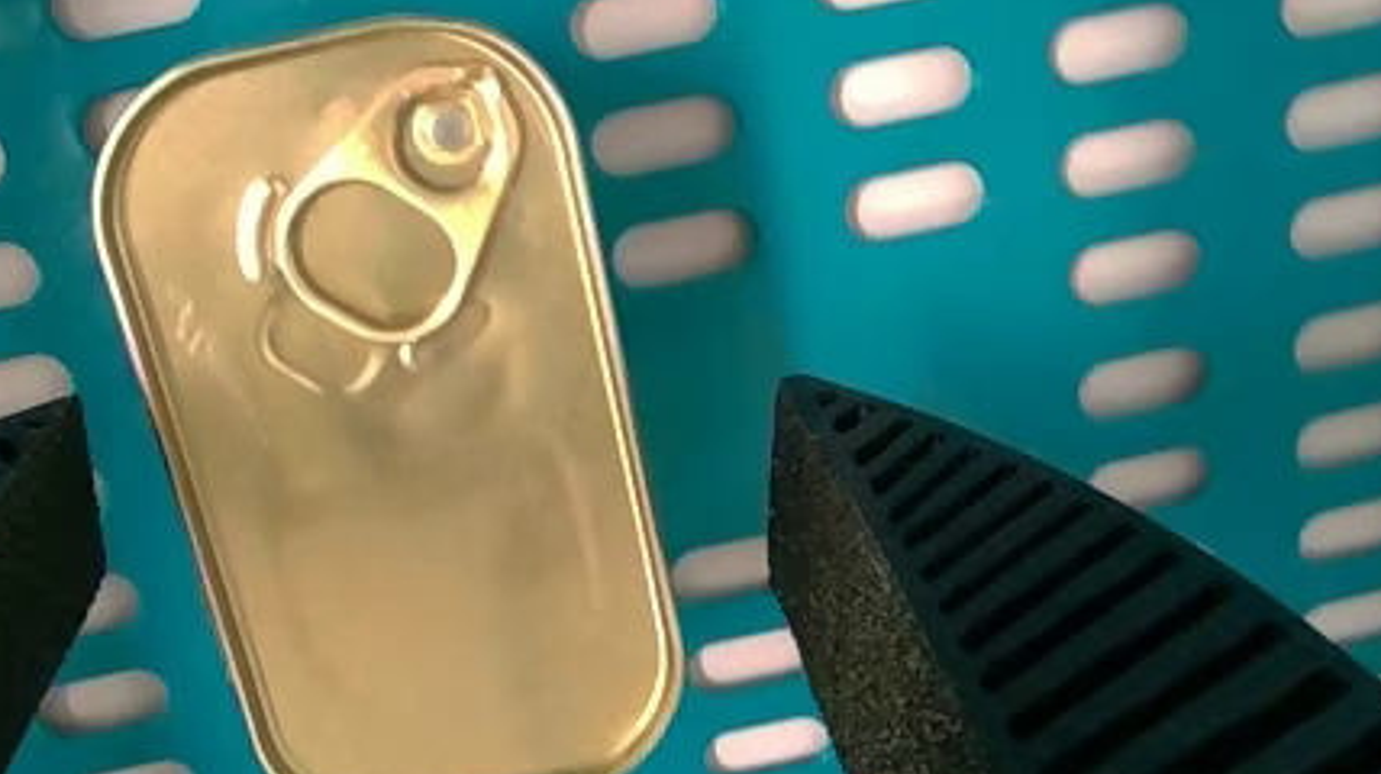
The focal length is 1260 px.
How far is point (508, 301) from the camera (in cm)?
15.1
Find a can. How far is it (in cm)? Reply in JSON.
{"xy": [414, 565], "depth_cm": 15.9}
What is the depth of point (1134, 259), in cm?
20.7
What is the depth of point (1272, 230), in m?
0.21
